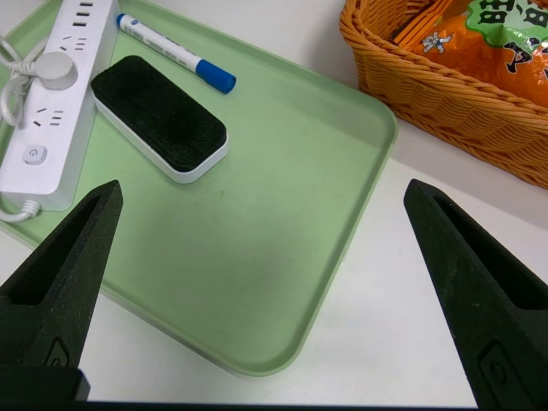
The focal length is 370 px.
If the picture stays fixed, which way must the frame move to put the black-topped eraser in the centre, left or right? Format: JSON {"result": "left"}
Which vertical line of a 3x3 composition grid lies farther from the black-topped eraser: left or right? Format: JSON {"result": "right"}
